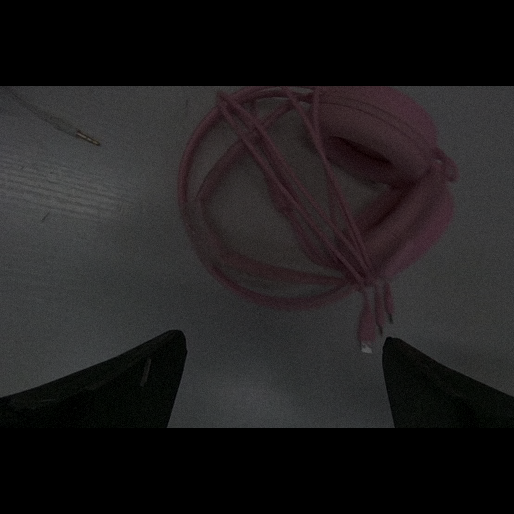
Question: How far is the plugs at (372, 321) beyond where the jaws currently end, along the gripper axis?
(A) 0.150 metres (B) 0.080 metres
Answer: A

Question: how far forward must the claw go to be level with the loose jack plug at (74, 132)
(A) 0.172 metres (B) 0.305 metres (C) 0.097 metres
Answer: A

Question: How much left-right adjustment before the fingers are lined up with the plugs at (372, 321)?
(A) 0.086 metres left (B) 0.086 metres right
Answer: B

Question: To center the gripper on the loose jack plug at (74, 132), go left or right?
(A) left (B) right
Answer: A

